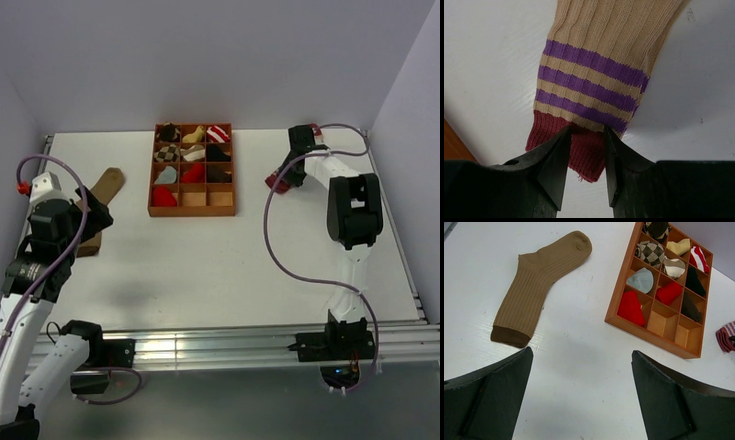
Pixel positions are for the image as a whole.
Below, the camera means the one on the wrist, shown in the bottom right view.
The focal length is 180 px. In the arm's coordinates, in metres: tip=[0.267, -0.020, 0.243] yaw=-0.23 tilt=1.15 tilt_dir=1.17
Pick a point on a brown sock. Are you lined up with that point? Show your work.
Brown sock: at (537, 286)
Where the gripper would land if it went straight down: (544, 366)
Offset right in the image ~ -0.028 m
Offset up in the image ~ 0.171 m
Image right, in the arm's axes = (cos(yaw), sin(yaw)) = (cos(-0.23), sin(-0.23)) = (0.974, -0.228)
Image up, in the arm's axes = (-sin(yaw), cos(yaw)) = (0.228, 0.974)
Move = offset right * image right + offset up * image up = -0.028 * (0.974, -0.228) + 0.171 * (0.228, 0.974) = (0.012, 0.173) m
Target = tip + move = (0.267, -0.020) + (0.012, 0.173) = (0.279, 0.153) m
Distance to move = sqrt(0.012**2 + 0.173**2) = 0.173 m
Lined up (within 0.02 m)? 0.173 >= 0.02, so no
